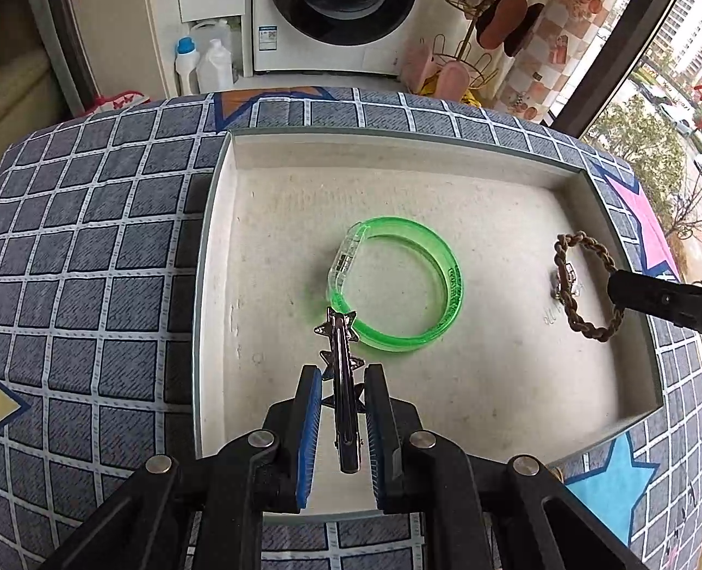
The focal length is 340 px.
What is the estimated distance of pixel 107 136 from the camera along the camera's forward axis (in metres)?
0.213

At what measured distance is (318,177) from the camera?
0.216 metres

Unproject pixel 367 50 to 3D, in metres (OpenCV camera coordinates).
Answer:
(0.067, -0.896, 1.056)

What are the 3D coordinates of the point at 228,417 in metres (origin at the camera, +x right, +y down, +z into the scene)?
(-0.060, 0.065, 0.149)

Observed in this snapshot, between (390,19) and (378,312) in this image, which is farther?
(390,19)

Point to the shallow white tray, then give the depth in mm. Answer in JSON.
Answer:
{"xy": [221, 255], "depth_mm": 172}

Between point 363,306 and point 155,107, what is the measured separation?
0.251 metres

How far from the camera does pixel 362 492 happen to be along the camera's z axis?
14.2cm

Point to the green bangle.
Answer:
(403,285)

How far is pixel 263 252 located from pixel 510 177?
20.1 centimetres

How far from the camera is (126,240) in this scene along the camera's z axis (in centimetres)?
18.1

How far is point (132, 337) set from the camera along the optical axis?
158 millimetres

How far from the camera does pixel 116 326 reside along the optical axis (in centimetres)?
15.9

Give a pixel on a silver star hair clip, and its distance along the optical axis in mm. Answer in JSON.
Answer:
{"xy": [341, 385], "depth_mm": 121}

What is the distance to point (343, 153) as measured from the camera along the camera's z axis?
0.697 feet

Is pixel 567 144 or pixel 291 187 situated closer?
pixel 291 187

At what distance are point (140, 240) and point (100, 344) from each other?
0.071 m

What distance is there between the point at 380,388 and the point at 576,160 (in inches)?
13.65

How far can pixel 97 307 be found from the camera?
0.161 meters
